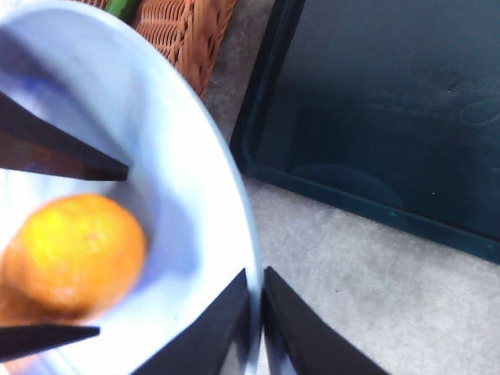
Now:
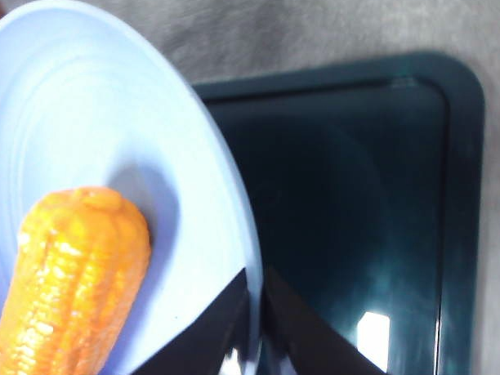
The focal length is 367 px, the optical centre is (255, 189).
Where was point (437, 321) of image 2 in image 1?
out of view
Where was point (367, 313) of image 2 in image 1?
out of view
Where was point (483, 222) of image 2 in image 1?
out of view
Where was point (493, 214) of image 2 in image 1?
out of view
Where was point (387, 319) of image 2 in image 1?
out of view
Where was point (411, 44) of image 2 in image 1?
out of view
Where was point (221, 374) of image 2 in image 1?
on the gripper
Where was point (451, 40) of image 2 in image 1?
out of view
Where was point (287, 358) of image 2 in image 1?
on the gripper
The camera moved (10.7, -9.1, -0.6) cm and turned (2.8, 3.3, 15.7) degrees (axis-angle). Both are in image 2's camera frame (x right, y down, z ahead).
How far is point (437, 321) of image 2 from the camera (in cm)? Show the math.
Same point in image 1: out of view, so can't triangulate
Depth ≈ 15.2 cm
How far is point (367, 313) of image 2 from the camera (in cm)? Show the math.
Same point in image 1: out of view, so can't triangulate
Depth ≈ 16.7 cm
